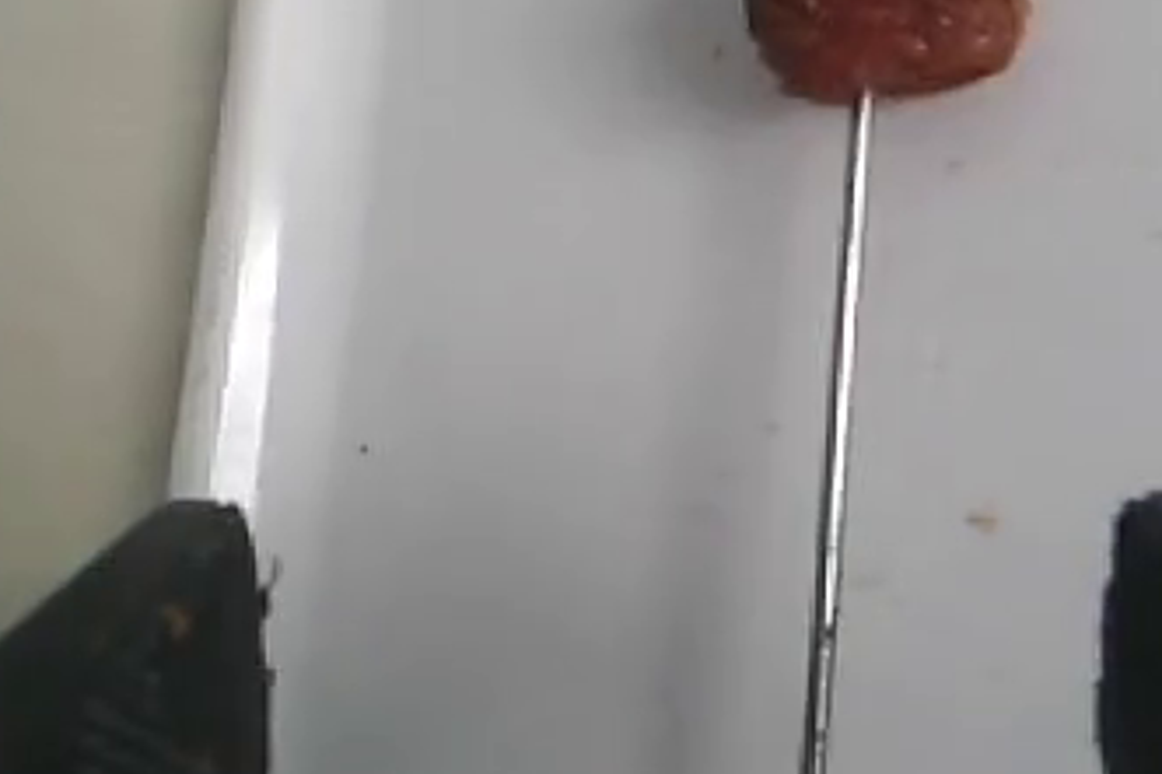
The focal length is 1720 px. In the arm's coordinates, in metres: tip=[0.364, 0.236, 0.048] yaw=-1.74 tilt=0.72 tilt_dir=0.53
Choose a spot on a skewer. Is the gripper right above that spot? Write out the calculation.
Skewer: at (827, 604)
Spot straight below the gripper: (995, 572)
Error right in the image ~ -0.019 m
Error up in the image ~ -0.004 m
Image right, in the arm's axes = (cos(yaw), sin(yaw)) = (cos(-1.74), sin(-1.74)) = (-0.168, -0.986)
Image up, in the arm's axes = (-sin(yaw), cos(yaw)) = (0.986, -0.168)
Move = error right * image right + error up * image up = -0.019 * (-0.168, -0.986) + (-0.004) * (0.986, -0.168) = (-0.001, 0.019) m
New position = tip + move = (0.364, 0.236) + (-0.001, 0.019) = (0.363, 0.255) m
Distance to move = sqrt((-0.001)**2 + 0.019**2) = 0.019 m
Lined up (within 0.02 m)? 0.019 < 0.02, so yes
